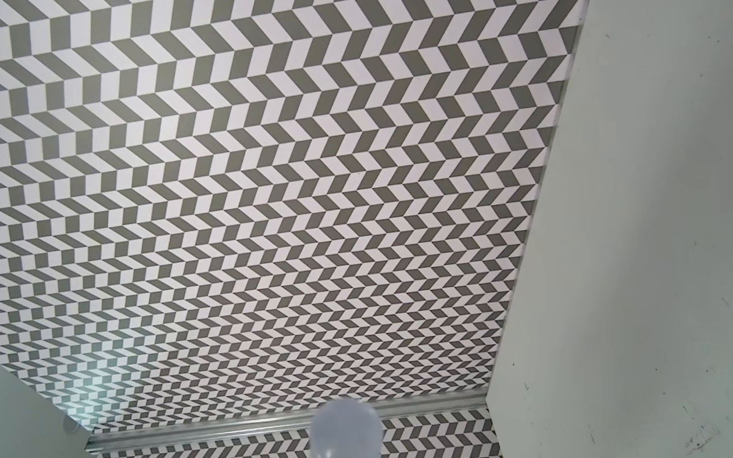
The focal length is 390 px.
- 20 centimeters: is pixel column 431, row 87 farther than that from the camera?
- Yes.
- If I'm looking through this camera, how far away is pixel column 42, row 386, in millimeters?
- 688 millimeters.
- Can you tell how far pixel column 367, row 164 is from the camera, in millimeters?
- 483 millimeters.
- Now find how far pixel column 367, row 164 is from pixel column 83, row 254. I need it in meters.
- 0.402 meters.
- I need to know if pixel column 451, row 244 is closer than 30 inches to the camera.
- Yes.
